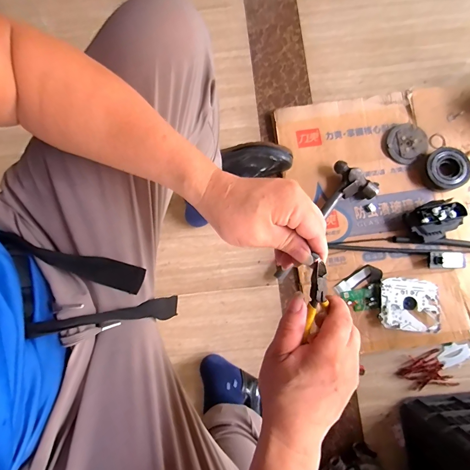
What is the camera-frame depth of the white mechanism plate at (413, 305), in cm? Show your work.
Edges: (380, 306), (440, 306)
Physical span across the line of sight ~ 13.8 cm
Apparent span = 440 - 380 = 60 px
Focal length ~ 300 px
Distance from the camera = focal length * physical span / apparent span = 300 * 13.8 / 60 = 69.0 cm
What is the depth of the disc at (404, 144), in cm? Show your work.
Edges: (385, 144), (428, 144)
Physical span across the line of sight ~ 11.1 cm
Apparent span = 428 - 385 = 43 px
Distance from the camera = focal length * physical span / apparent span = 300 * 11.1 / 43 = 77.4 cm
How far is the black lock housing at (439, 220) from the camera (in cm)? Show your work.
Edges: (410, 232), (464, 205)
Physical span across the line of sight ~ 14.0 cm
Apparent span = sqrt((464 - 410)**2 + (232 - 205)**2) = 60 px
Distance from the camera = focal length * physical span / apparent span = 300 * 14.0 / 60 = 70.0 cm
